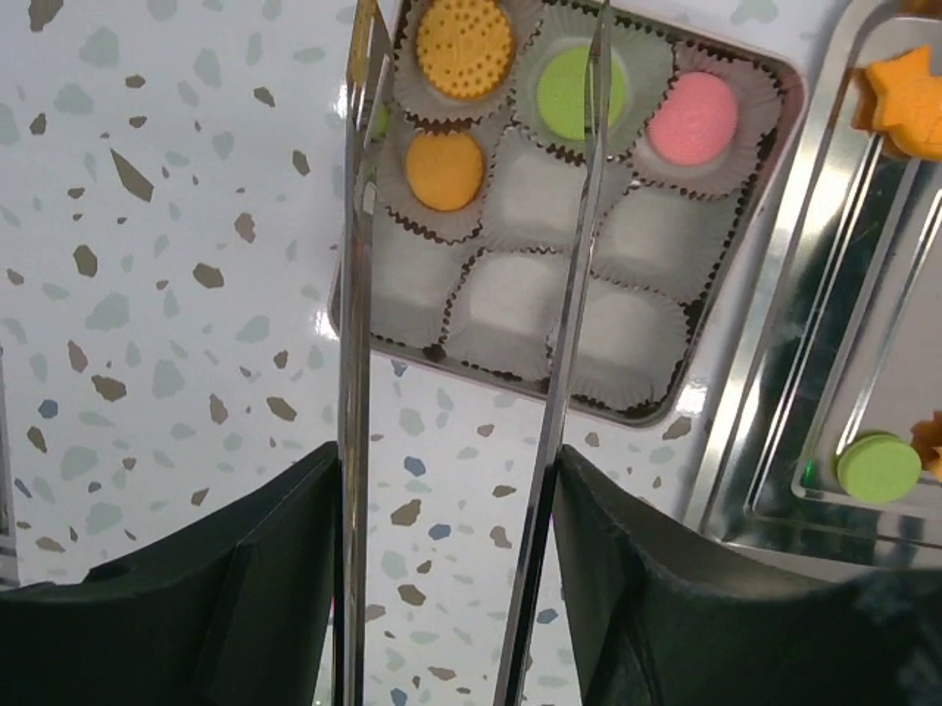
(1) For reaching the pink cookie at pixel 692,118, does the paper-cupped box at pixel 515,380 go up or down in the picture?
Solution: up
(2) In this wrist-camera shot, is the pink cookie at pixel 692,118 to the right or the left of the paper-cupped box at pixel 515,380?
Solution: right
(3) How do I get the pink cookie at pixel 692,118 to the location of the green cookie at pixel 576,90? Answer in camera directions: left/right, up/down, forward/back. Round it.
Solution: left 6 cm; up 1 cm; back 0 cm
